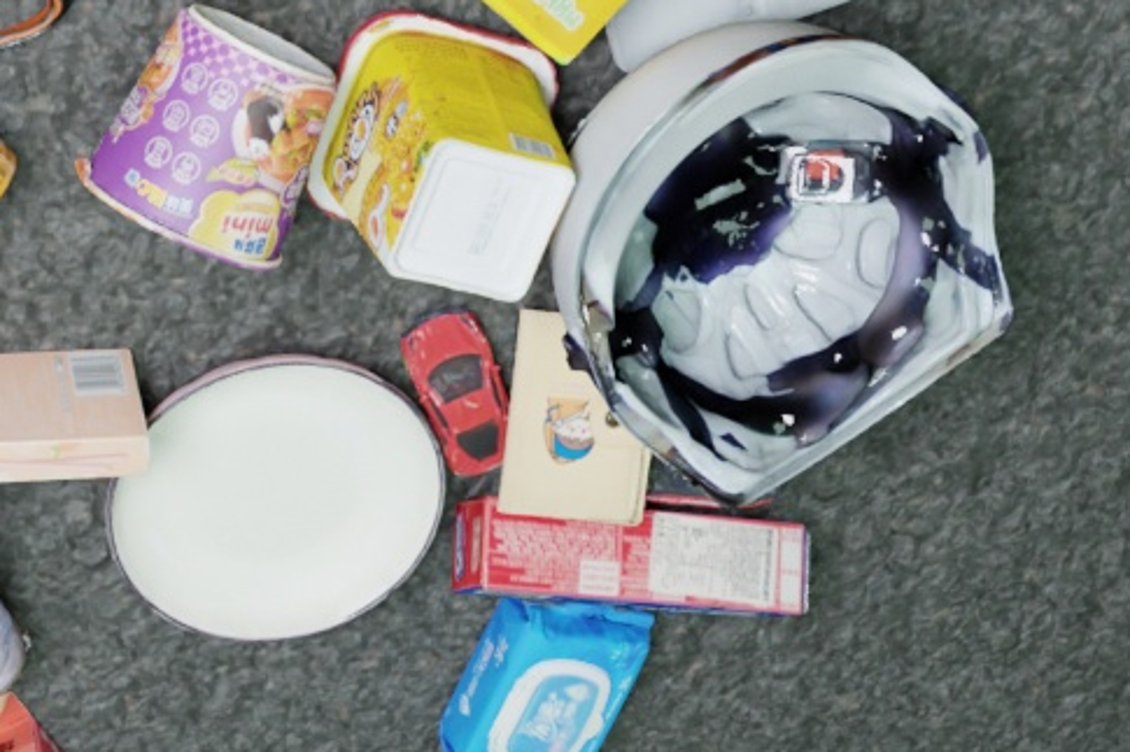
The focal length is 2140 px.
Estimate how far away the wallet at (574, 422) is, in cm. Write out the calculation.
Opposite edges: (556, 312), (556, 520)
Real size ≈ 11.5 cm
Apparent size = 520 - 312 = 208 px
Depth = focal length · real size / apparent size = 2140 · 11.5 / 208 = 118.3 cm
